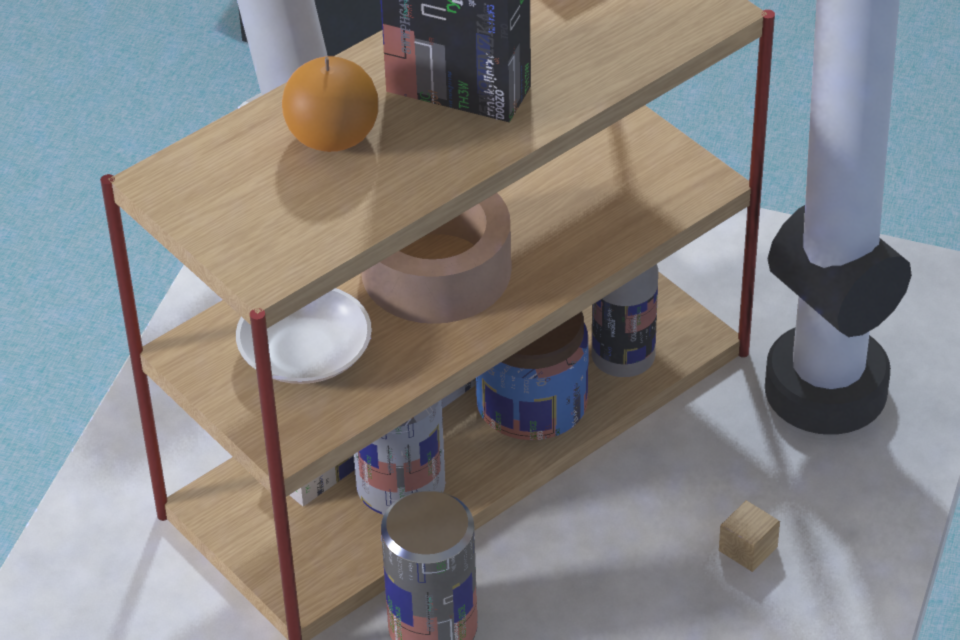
[request] Report the point-to-point distance between the cube at x=749, y=536 and the bowl at x=313, y=339.
A: 0.4 metres B: 0.2 metres
[reply] A
[request] Could you estimate how far the can at x=430, y=568 is from the camera?
A: 1.2 metres B: 1.8 metres C: 0.8 metres
[reply] B
[request] In this image, is point x=674, y=446 over 1 metre away from the camera?
A: No B: Yes
[reply] B
[request] What's the range from the camera to the bowl at x=313, y=339?
A: 1.9 metres B: 1.1 metres C: 3.3 metres
[reply] A
[request] What's the depth to the cube at x=749, y=536?
A: 4.3 metres B: 9.3 metres C: 2.0 metres D: 0.9 metres
[reply] C
[request] From where this photo was taken, how far away is point x=409, y=459?
A: 1.9 metres B: 1.1 metres
[reply] A
